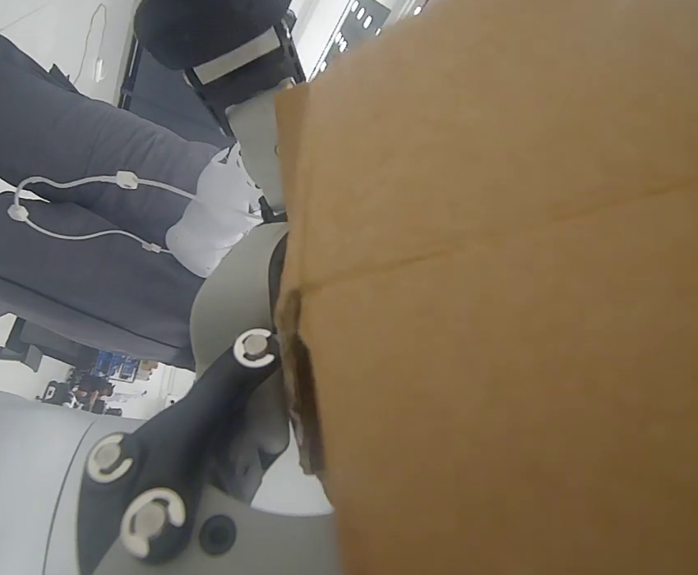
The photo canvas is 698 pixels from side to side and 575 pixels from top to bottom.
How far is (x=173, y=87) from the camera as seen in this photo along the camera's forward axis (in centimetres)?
345.4

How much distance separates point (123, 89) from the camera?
3.338m

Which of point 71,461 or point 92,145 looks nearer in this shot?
point 71,461

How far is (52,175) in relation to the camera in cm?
59.4

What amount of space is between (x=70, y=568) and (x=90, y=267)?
444mm

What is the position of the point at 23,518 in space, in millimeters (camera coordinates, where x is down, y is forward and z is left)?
(190, 291, 263)

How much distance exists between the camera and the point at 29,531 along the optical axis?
0.289m

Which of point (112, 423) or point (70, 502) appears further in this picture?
point (112, 423)

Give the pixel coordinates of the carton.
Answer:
(561,323)

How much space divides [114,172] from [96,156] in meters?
0.042

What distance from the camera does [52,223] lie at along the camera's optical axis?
586mm

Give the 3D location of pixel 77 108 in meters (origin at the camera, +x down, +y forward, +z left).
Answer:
(-0.307, 0.606, 0.464)

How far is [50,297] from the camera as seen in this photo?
58.6 centimetres

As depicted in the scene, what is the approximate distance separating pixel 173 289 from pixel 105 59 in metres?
3.262

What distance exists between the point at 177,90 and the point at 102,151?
346.7 centimetres

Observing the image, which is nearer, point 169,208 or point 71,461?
point 71,461

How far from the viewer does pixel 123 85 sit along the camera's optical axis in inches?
132.60

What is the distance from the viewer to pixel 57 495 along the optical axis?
0.308 m
